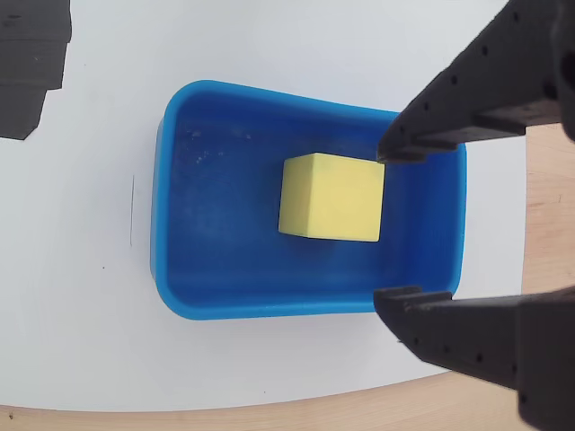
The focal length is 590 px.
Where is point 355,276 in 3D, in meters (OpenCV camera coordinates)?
(0.023, 0.030, 0.283)

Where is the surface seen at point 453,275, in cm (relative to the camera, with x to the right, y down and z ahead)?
(6.6, 2.8, 26.7)

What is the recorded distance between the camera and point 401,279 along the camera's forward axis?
292 mm

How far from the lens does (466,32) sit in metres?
0.316

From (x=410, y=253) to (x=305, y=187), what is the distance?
82mm

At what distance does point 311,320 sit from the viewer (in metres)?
0.280

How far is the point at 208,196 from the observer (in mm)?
248

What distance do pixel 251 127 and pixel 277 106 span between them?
0.104 ft

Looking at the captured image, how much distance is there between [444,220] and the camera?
10.68 inches

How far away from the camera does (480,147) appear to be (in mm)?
325

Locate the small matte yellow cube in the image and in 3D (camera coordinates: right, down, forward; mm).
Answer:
(330, 197), at (9, -6, 232)

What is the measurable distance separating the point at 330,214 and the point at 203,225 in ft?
0.181

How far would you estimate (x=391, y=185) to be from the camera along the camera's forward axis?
287 millimetres

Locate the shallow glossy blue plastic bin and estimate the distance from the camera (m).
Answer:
(185,225), 0.244 m

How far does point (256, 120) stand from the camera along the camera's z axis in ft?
0.784

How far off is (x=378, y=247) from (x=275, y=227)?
5.6 centimetres
